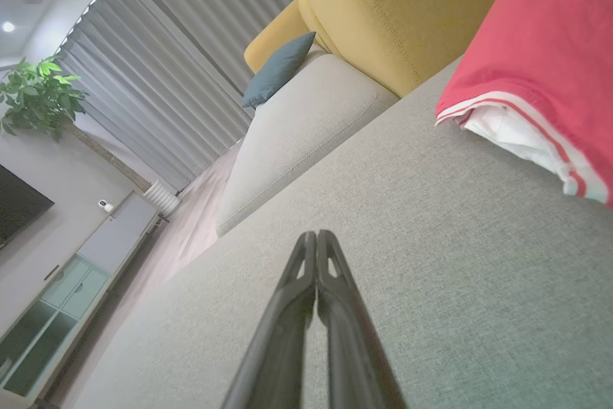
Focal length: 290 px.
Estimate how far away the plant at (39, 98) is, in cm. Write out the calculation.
Real size ≈ 77.5 cm
Edges: (6, 132), (64, 74)
Apparent size = sqrt((64 - 6)^2 + (132 - 74)^2) = 82 px
Depth = focal length * real size / apparent size = 290 * 77.5 / 82 = 274.1 cm
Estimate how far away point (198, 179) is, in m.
3.90
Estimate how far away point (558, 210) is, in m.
0.17
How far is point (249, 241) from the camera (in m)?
0.42
